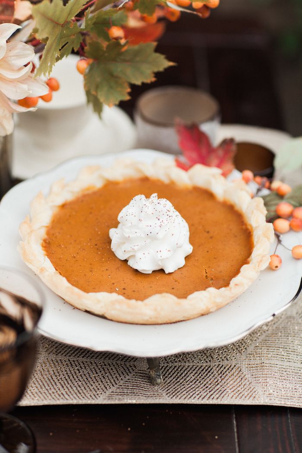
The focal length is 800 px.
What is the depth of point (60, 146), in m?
0.974
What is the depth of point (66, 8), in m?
0.674
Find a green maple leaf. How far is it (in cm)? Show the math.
Position in the image: (120, 69)
Opposite edges: (84, 82), (163, 55)
Apparent span = √((163 - 84)² + (82 - 55)²) = 83 px
Actual span ≈ 8.0 cm
Depth = focal length × actual span / apparent span = 800 × 8.0 / 83 = 77.1 cm
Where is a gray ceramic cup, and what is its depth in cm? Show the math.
Position in the image: (171, 110)
Opposite edges: (136, 125), (218, 105)
Apparent span = √((218 - 136)² + (125 - 105)²) = 84 px
Actual span ≈ 10.4 cm
Depth = focal length × actual span / apparent span = 800 × 10.4 / 84 = 99.0 cm
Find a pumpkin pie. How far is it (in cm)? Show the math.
Position in the image: (122, 286)
Opposite edges: (20, 243), (271, 243)
Apparent span = 271 - 20 = 251 px
Actual span ≈ 23.2 cm
Depth = focal length × actual span / apparent span = 800 × 23.2 / 251 = 73.9 cm
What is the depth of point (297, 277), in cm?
71.0
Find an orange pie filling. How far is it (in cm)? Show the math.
Position in the image: (115, 275)
Opposite edges: (44, 241), (253, 243)
Apparent span = √((253 - 44)² + (243 - 241)²) = 209 px
Actual span ≈ 19.4 cm
Depth = focal length × actual span / apparent span = 800 × 19.4 / 209 = 74.3 cm
